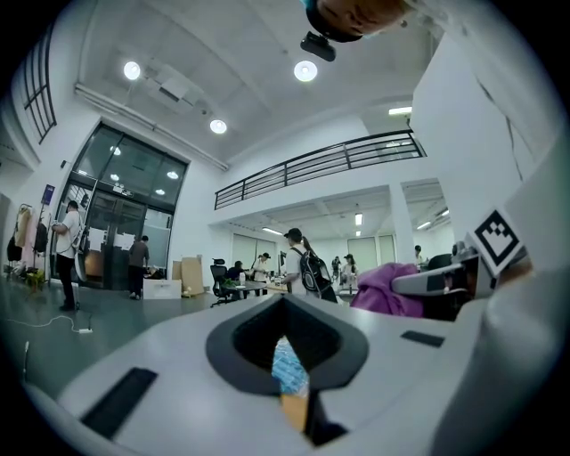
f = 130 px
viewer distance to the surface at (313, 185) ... 2.67 metres
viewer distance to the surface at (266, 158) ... 3.85 metres
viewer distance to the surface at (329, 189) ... 2.49 metres
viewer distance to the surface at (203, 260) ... 3.93 metres
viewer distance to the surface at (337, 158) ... 2.66 metres
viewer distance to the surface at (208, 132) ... 3.54 metres
